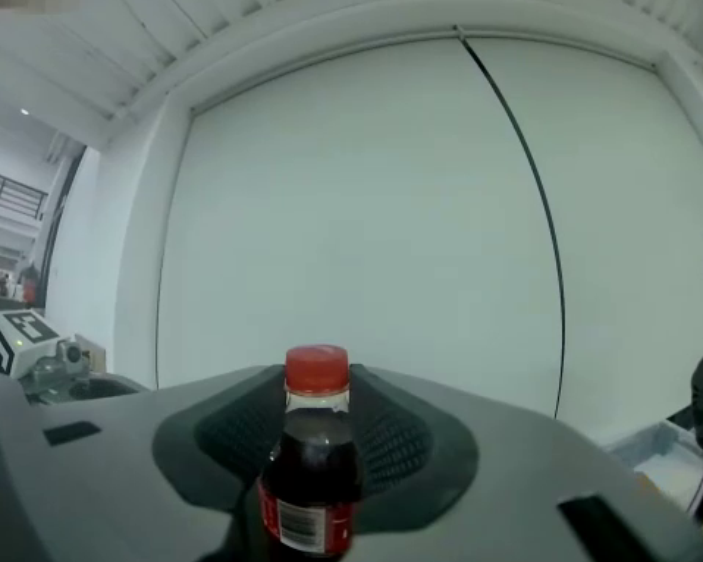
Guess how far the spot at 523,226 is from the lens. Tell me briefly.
Somewhere near 62.9 centimetres.
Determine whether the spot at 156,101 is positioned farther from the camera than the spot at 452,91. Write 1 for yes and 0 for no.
1
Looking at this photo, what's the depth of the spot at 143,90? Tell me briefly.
Close to 84.2 centimetres.
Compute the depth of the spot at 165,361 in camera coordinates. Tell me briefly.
84.2 centimetres, roughly.
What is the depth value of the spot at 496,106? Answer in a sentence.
That's 66.8 centimetres.
